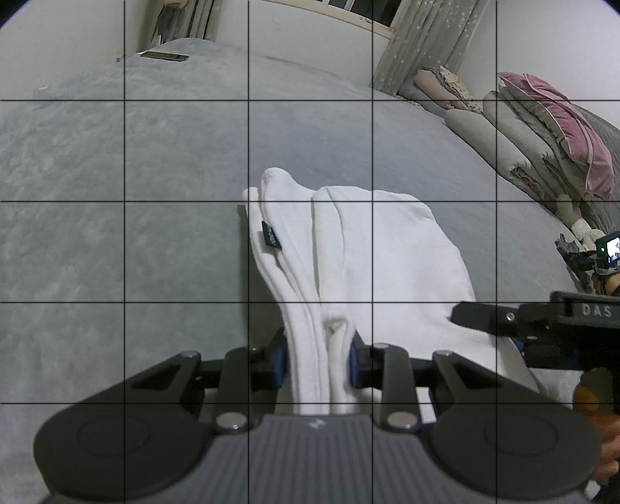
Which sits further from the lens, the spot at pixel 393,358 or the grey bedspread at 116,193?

The grey bedspread at 116,193

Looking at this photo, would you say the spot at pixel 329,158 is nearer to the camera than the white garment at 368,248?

No

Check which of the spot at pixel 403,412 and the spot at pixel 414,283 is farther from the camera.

The spot at pixel 414,283

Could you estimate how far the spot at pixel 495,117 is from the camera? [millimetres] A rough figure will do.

Approx. 1054 millimeters

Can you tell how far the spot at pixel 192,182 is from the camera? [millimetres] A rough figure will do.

Approx. 236 millimeters

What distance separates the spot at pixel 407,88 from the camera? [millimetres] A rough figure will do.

Approx. 2089 millimeters

